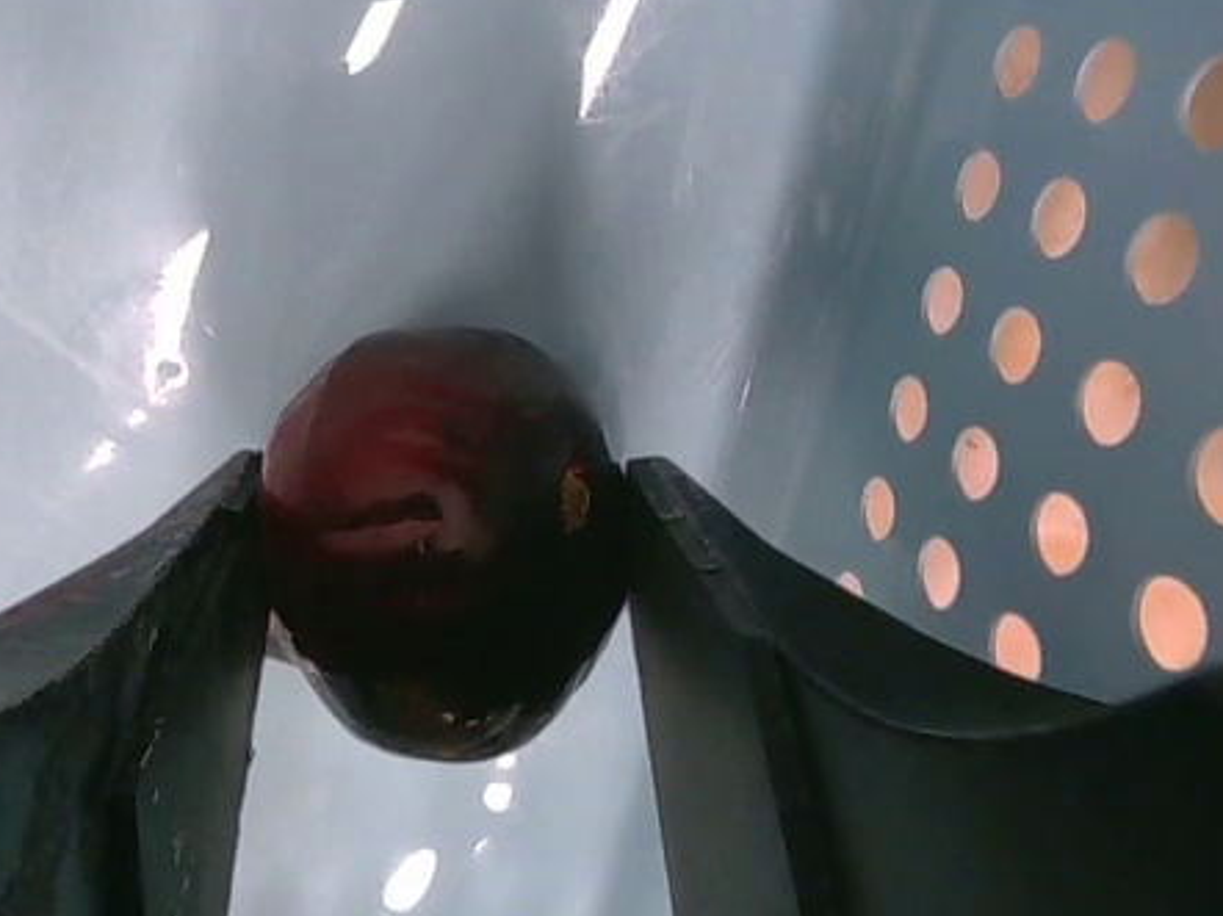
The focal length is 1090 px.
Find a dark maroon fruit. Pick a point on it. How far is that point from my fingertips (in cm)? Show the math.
Where the fingertips would meet: at (459, 474), depth ≈ 14.9 cm
Dark maroon fruit: at (433, 568), depth ≈ 12.0 cm
Forward = object depth − fingertip depth = 12.0 − 14.9 = -2.9 cm
Right of the fingertips ≈ -0.2 cm
Down from the fingertips ≈ 0.7 cm
Straight-line distance = √(forward² + right² + down²) = √((-2.9)² + (-0.2)² + 0.7²) = 3.0 cm
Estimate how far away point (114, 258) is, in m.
0.145
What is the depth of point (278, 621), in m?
0.130
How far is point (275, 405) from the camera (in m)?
0.154
